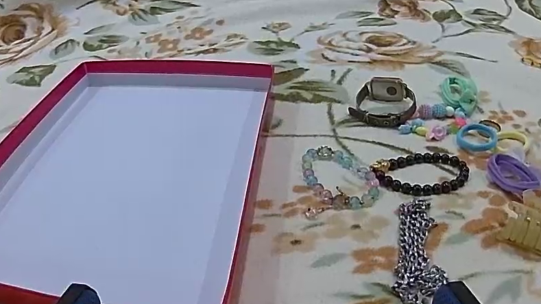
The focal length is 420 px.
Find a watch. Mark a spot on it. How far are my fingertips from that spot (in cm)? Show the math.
Where the fingertips would meet: at (266, 278), depth ≈ 13.1 cm
Watch: at (387, 90), depth ≈ 39.7 cm
Forward = object depth - fingertip depth = 39.7 - 13.1 = 26.6 cm
Right of the fingertips ≈ 11.8 cm
Down from the fingertips ≈ -11.1 cm
Straight-line distance = √(forward² + right² + down²) = √(26.6² + 11.8² + (-11.1)²) = 31.1 cm
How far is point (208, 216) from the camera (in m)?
0.282
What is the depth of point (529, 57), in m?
0.471
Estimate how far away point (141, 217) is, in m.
0.282
